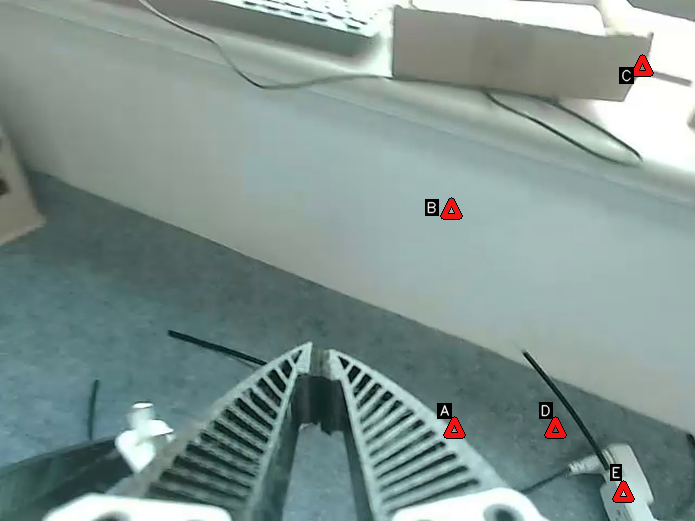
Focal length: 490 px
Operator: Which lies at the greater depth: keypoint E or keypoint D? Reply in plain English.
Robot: Between keypoint E and keypoint D, the greater distance from the camera belongs to keypoint D.
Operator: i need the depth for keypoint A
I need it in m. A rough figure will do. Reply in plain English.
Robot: From the viewpoint of this photo, keypoint A is 0.47 meters away.
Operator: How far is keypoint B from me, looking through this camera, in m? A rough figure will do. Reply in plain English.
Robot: Relative to the camera, keypoint B sits at a depth of 0.46 meters.
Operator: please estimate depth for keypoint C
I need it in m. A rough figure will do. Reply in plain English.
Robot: In this image, the depth of keypoint C is roughly 0.34 meters.
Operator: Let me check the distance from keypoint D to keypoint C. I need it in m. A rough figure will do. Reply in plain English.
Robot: The distance from keypoint D to keypoint C is 0.33 meters.
